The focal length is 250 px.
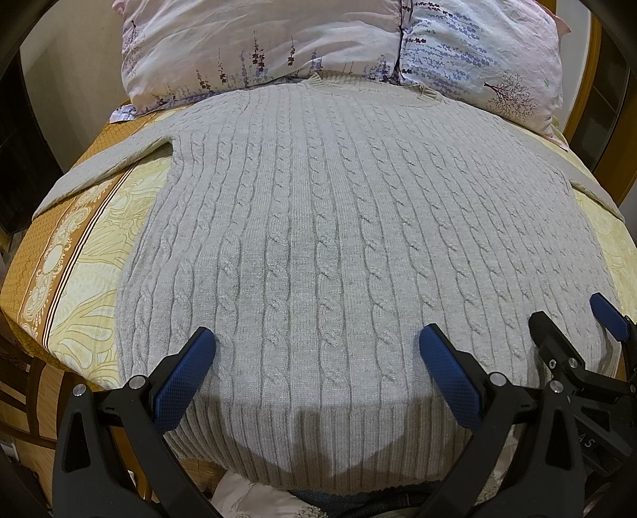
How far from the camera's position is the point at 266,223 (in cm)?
14.9

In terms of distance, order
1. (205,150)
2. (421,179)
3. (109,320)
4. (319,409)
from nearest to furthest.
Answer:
(319,409), (109,320), (421,179), (205,150)

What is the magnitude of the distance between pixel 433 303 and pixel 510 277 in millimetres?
69

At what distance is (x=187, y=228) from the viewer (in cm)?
14.6

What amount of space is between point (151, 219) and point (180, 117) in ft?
0.70

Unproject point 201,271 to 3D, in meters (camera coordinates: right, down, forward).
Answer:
(-0.064, 0.005, 0.128)

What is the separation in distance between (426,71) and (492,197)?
287 mm

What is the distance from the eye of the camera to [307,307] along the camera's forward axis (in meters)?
0.12

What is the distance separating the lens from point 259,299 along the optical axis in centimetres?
12.1

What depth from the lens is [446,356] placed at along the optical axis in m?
0.08

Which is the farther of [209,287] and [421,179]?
[421,179]

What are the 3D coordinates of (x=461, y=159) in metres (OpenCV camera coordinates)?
(0.145, -0.102, 0.201)

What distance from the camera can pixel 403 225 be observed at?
14.9cm

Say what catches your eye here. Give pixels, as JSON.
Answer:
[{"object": "yellow patterned bedsheet", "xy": [79, 271]}, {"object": "light grey cable-knit sweater", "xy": [318, 239]}]

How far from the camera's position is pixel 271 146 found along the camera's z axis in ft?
0.66

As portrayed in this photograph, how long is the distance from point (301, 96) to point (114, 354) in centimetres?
35.2

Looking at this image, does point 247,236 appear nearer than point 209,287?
No

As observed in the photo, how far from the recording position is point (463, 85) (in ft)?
0.95
